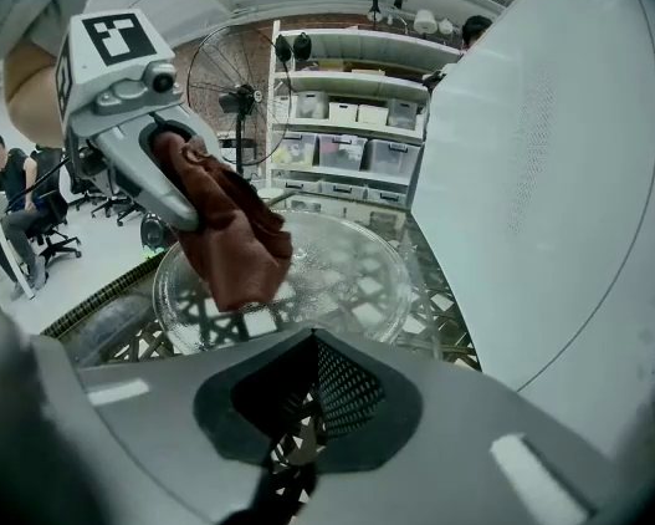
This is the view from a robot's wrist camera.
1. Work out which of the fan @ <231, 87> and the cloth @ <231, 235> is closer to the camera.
cloth
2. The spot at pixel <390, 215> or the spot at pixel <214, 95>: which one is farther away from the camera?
spot at pixel <214, 95>
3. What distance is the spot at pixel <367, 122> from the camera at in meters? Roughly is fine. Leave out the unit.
1.3
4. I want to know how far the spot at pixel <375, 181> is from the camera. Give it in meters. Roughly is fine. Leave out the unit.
1.7
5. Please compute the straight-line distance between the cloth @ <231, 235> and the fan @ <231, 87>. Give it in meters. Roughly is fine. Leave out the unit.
1.2
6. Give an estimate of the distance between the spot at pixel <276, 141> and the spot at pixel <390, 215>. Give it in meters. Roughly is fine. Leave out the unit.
1.5
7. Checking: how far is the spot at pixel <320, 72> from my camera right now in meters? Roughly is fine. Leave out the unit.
1.1
